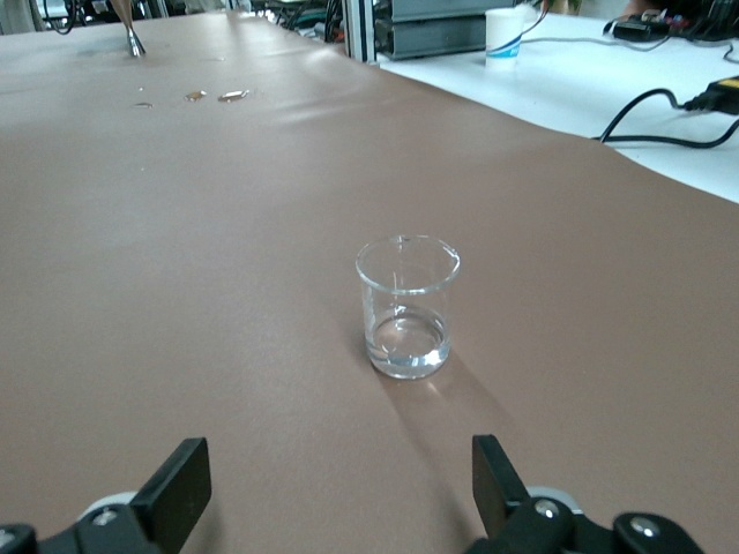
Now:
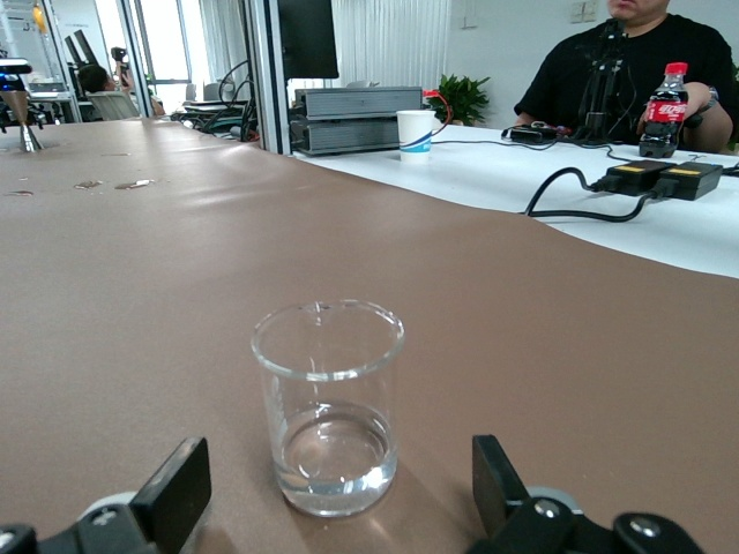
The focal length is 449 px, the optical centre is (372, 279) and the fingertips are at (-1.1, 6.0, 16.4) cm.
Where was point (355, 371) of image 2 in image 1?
[424, 289]
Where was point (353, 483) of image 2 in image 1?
[418, 359]
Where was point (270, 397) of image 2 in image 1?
[366, 299]
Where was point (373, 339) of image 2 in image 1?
[438, 266]
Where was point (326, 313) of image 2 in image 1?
[406, 243]
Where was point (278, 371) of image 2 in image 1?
[372, 284]
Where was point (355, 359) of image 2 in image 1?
[424, 279]
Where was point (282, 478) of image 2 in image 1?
[371, 351]
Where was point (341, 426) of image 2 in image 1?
[412, 322]
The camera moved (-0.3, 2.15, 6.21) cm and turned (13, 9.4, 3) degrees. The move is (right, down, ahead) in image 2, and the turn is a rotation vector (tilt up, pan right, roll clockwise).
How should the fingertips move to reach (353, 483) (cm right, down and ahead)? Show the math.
In image 1: (418, 359)
Lens distortion: small
Without the rotation = (418, 359) rotated by (-13, -9.4, -3) degrees = (352, 469)
Shift in y = 469 − 483 = -14 px
Pixels from centre = 469 − 279 = 190 px
Depth = (focal length × move down − pixels from centre × move ahead) ÷ shift = (449 × 2.15 − 190 × 6.21) ÷ (-14) = (965.35 − 1179.9) ÷ (-14) = -214.55 ÷ (-14) = 15.3 cm
Right of the camera = (x − centre x) × depth ÷ focal length = (353 − 372) × 15.3 ÷ 449 = -0.6 cm
Down from the camera = (y − centre y) × depth ÷ focal length = (483 − 279) × 15.3 ÷ 449 = 7.0 cm
From the fingertips = (right, down, depth) − fingertips = (-0.6, 7.0, 15.3) − (-1.1, 6.0, 16.4) = (0.5, 1.0, -1.1) cm
If I closed now, would that point be between the fingertips? yes
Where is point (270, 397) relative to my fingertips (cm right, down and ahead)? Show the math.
In image 1: (366, 299)
Lens distortion: small, but there's too little parallax to triangulate reliably
Depth ≈ 16.2 cm
Right of the camera = (x − centre x) × depth ÷ focal length = (270 − 372) × 16.2 ÷ 449 = -3.7 cm
Down from the camera = (y − centre y) × depth ÷ focal length = (397 − 279) × 16.2 ÷ 449 = 4.3 cm
From the fingertips = (right, down, depth) − fingertips = (-3.7, 4.3, 16.2) − (-1.1, 6.0, 16.4) = (-2.6, -1.7, -0.2) cm
If I closed now, would that point be between the fingertips? maybe
